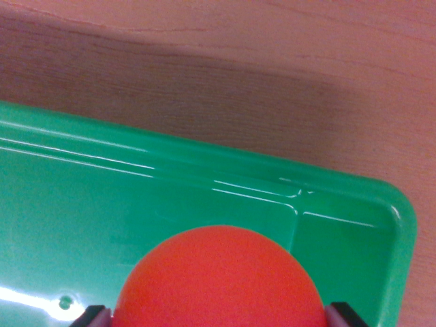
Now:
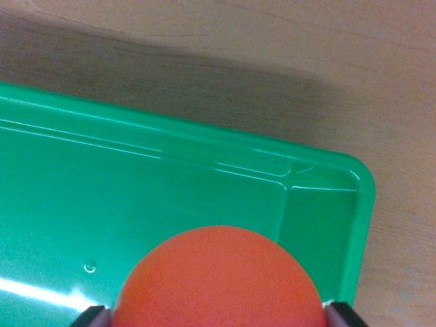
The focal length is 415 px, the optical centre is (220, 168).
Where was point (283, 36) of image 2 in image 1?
[293, 31]
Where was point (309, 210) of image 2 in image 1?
[327, 242]
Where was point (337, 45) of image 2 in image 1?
[357, 42]
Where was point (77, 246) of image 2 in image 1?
[48, 280]
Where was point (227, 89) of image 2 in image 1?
[227, 94]
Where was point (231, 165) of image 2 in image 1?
[231, 184]
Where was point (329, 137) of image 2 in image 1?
[347, 151]
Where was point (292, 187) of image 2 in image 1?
[304, 210]
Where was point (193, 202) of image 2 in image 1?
[187, 228]
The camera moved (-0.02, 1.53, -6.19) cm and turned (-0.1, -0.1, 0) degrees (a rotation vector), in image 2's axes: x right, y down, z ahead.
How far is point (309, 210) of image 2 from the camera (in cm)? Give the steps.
Same point in image 1: (327, 242)
Lens distortion: small
With the camera's turn undone = (327, 242) rotated by (0.1, 0.1, 0) degrees = (328, 241)
Disparity in y = 241 − 210 = 31 px
Pixels from centre = 241 − 168 = 73 px
Depth = (focal length × move down − pixels from centre × move ahead) ÷ disparity = (415 × 1.53 − 73 × (-6.19)) ÷ 31 = (634.95 − (-451.87)) ÷ 31 = 1086.82 ÷ 31 = 35.1 cm
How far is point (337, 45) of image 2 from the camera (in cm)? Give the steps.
Same point in image 1: (357, 42)
Lens distortion: small
With the camera's turn undone = (357, 42) rotated by (0.1, 0.1, 0) degrees = (358, 41)
Disparity in x = 358 − 337 = 21 px
Pixels from centre = 358 − 220 = 138 px
Depth = (focal length × move right − pixels from centre × move ahead) ÷ disparity = (415 × (-0.02) − 138 × (-6.19)) ÷ 21 = (-8.3 − (-854.22)) ÷ 21 = 845.92 ÷ 21 = 40.3 cm
